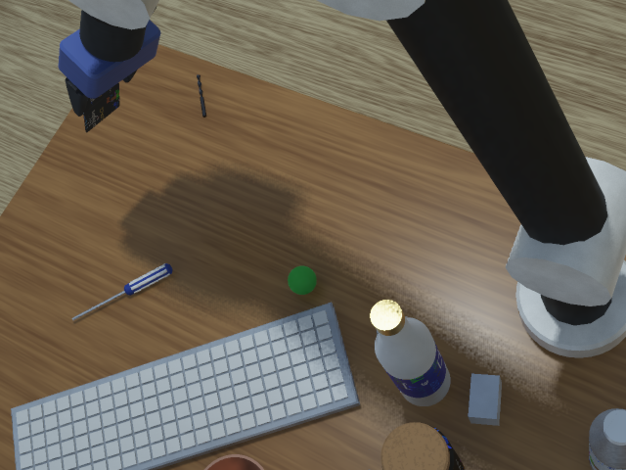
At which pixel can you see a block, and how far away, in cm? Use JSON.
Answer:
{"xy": [485, 399], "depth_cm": 100.1}

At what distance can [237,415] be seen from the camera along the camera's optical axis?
1.085 meters

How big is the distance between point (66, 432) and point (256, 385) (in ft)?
0.817

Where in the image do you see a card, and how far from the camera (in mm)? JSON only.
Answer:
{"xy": [101, 107], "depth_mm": 1073}

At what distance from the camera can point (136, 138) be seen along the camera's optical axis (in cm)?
131.3

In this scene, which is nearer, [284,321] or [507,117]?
[507,117]

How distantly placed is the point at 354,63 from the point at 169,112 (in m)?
0.781

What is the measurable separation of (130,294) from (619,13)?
122.7 centimetres

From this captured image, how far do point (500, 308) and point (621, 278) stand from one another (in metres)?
0.140

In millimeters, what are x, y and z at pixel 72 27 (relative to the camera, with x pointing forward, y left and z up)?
(2277, 593, 511)

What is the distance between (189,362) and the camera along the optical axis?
1.129 meters

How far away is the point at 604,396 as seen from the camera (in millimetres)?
1001

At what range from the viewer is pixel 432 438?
2.942 feet

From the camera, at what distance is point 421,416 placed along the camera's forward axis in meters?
1.044

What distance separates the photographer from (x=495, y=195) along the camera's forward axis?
1.131 metres

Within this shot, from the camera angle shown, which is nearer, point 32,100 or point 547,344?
point 547,344

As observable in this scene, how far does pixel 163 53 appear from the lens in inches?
53.70

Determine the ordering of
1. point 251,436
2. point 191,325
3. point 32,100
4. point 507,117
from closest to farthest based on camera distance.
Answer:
point 507,117, point 251,436, point 191,325, point 32,100

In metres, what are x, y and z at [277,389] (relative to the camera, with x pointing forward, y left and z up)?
(1.085, 0.042, -0.181)
